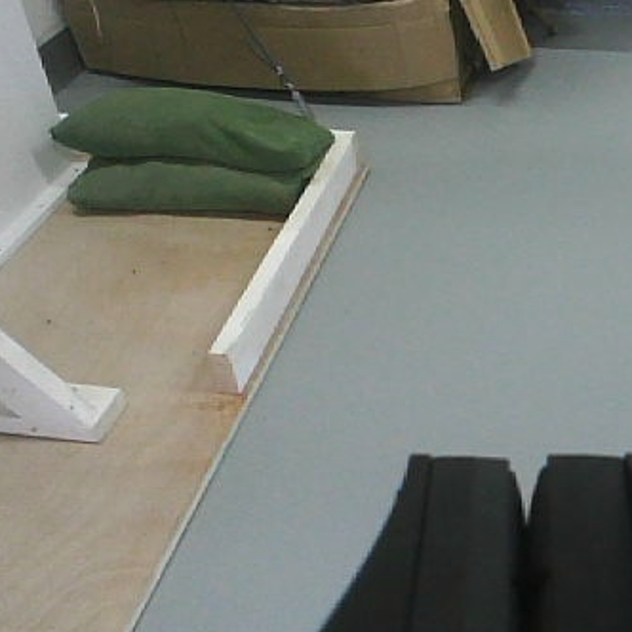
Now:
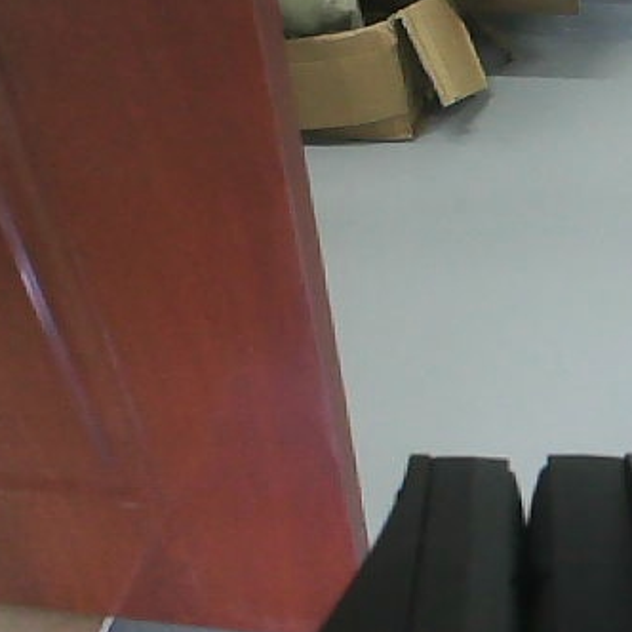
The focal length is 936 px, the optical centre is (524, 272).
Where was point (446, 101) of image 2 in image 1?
[493, 66]
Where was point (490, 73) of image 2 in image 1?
[533, 44]
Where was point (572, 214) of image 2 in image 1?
[609, 169]
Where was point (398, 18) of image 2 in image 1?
out of view
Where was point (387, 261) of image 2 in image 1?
[438, 207]
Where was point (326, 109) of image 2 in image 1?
[382, 72]
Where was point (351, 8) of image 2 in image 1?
out of view
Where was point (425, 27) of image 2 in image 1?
out of view
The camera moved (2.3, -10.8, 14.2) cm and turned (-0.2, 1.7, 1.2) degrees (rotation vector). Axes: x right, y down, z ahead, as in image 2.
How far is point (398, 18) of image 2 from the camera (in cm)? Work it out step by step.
Same point in image 1: out of view, so can't triangulate
Estimated depth: about 189.5 cm
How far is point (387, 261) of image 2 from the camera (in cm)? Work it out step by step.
Same point in image 1: (438, 207)
Lens distortion: small
Corrected for the turn = (438, 207) rotated by (0.2, -1.7, -1.2) degrees = (409, 206)
Parallax in y = 206 - 261 = -55 px
Pixels from centre = 206 - 272 = -66 px
Depth = (focal length * move down - pixels from centre * move ahead) / parallax = (936 * (-10.8) - (-66) * 14.2) / (-55) = (-10108.8 - (-937.2)) / (-55) = -9171.6 / (-55) = 166.8 cm
